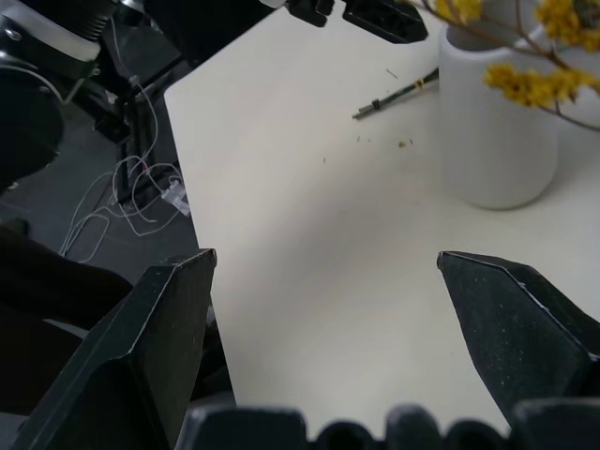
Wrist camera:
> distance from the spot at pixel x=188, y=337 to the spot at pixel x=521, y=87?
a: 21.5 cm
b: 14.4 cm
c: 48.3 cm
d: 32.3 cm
a
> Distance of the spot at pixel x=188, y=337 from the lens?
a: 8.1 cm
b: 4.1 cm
a
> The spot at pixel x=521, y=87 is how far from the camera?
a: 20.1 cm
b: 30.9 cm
a
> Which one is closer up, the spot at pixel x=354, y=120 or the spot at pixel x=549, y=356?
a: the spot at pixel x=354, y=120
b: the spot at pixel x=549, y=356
b
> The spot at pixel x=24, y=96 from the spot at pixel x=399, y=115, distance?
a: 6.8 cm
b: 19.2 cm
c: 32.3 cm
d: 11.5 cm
c
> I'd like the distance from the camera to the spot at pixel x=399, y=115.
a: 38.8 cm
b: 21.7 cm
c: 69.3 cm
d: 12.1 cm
a
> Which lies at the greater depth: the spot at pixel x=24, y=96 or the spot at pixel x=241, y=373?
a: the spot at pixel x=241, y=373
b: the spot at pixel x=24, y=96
a
